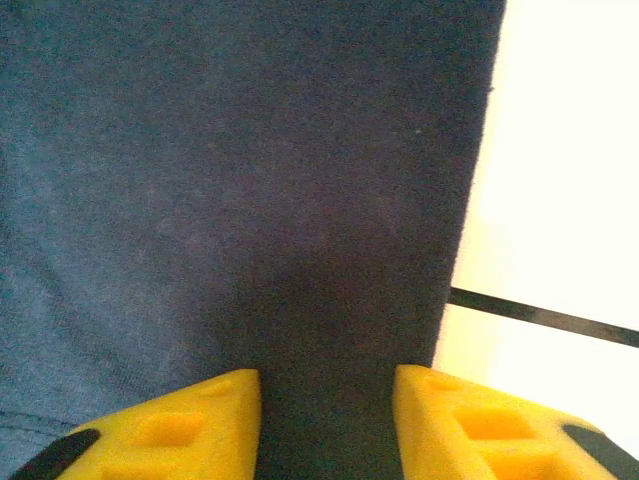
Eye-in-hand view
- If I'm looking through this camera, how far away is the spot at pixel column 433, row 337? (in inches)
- The spot at pixel column 433, row 337 sits 3.6 inches from the camera.
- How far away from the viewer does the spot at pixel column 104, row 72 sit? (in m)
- The spot at pixel column 104, row 72 lies at roughly 0.091 meters from the camera.
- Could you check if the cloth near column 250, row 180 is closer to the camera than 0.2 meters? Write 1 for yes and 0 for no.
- 1
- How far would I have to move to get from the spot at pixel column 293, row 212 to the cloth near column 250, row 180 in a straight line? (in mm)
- The segment joining the spot at pixel column 293, row 212 and the cloth near column 250, row 180 has a length of 12 millimeters.
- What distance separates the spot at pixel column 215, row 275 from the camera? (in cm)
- Relative to the camera, the spot at pixel column 215, row 275 sits at a depth of 9.5 centimeters.
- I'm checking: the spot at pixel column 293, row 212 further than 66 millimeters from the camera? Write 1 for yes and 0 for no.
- 1
